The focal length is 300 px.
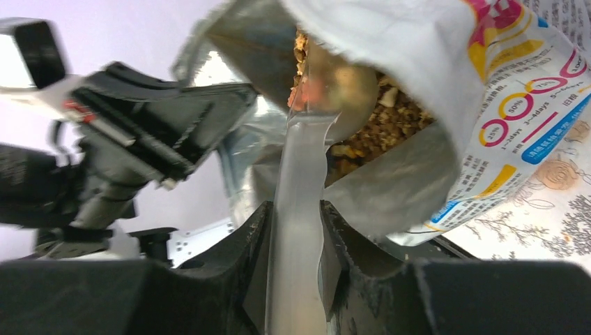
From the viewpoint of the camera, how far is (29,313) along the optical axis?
0.03 metres

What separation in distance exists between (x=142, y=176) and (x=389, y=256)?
0.23 meters

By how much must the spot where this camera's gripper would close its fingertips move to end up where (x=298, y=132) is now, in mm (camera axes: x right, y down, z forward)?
(1, -38, 5)

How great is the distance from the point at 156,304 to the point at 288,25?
9.73 inches

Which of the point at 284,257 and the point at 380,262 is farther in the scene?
the point at 284,257

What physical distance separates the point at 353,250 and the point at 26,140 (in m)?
0.71

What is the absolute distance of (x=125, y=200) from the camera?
0.28 m

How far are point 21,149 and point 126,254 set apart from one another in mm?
244

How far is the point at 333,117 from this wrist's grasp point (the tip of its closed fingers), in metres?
0.05

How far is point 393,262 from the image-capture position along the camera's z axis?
0.245ft

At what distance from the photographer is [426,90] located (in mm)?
105

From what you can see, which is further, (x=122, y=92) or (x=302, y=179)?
(x=122, y=92)

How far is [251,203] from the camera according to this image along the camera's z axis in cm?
20.5

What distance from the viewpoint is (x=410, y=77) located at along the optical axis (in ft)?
0.34

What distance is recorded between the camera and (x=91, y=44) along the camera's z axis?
0.56m

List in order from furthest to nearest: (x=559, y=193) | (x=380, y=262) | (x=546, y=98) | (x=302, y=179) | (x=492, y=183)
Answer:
(x=559, y=193)
(x=492, y=183)
(x=546, y=98)
(x=302, y=179)
(x=380, y=262)

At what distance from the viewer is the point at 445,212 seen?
23.1 centimetres

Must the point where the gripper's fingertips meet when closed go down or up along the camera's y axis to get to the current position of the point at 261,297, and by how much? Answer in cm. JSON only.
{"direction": "down", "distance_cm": 2.2}

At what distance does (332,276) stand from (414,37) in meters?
0.09

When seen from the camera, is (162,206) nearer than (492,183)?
No

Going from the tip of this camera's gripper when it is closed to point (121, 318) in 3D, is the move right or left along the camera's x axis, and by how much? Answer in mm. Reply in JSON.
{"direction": "left", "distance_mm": 17}

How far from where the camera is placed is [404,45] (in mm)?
105

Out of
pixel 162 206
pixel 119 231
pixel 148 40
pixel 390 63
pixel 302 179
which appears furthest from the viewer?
pixel 162 206

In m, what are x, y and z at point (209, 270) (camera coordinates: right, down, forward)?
(-0.020, 0.023, 0.068)

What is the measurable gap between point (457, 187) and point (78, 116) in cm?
26.1

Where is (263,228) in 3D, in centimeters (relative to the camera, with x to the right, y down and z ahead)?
(-1.3, 2.1, 11.2)

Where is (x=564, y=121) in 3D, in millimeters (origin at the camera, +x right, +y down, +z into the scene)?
(153, -28, 171)
